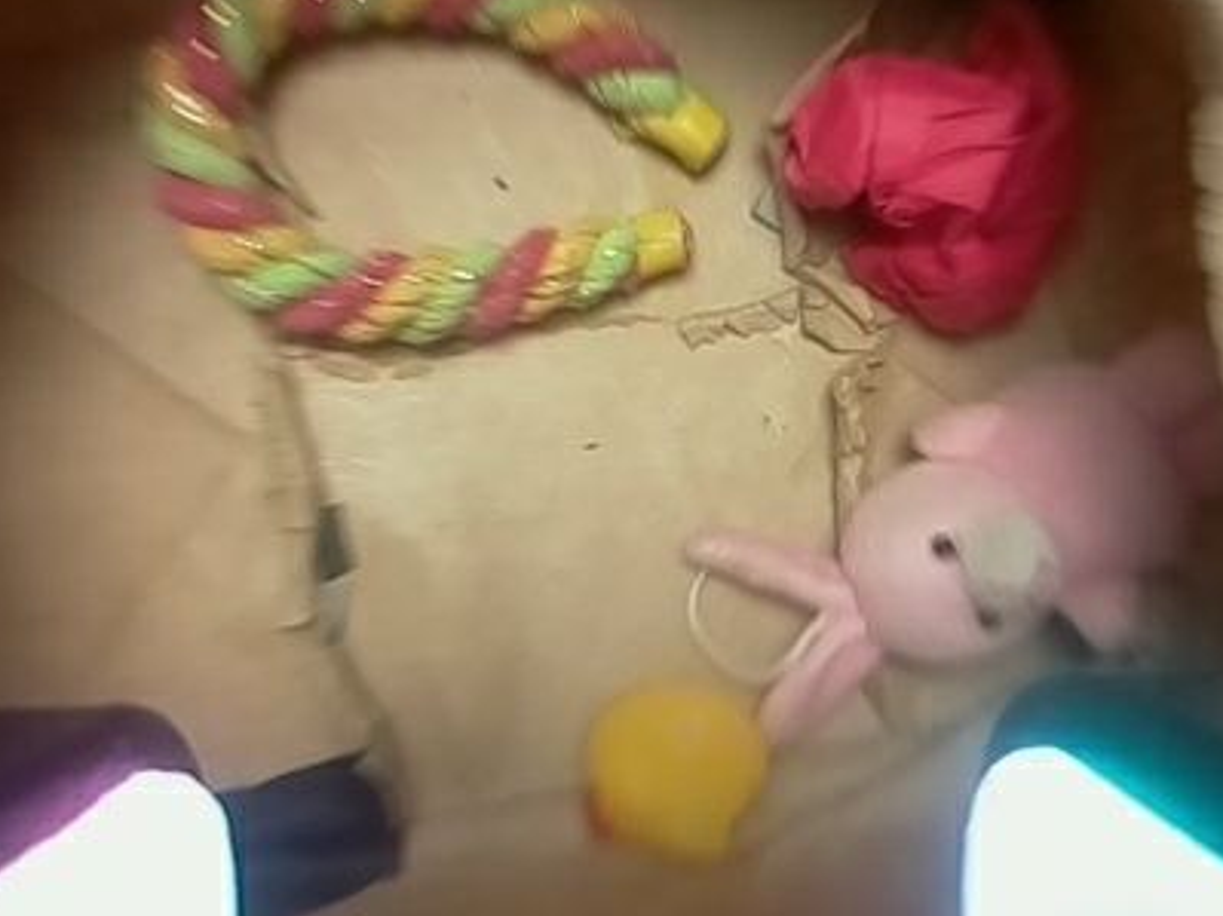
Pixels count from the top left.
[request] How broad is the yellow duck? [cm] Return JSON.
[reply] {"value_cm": 3.1}
